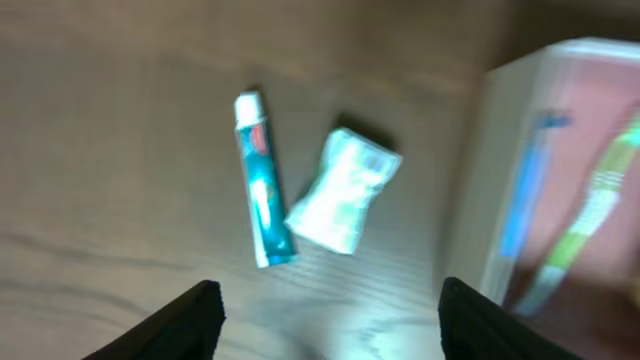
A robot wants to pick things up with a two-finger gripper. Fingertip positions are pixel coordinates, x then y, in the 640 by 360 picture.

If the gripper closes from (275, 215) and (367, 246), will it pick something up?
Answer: Yes

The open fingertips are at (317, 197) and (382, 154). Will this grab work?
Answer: No

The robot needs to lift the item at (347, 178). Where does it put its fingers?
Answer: [[305, 168], [378, 208]]

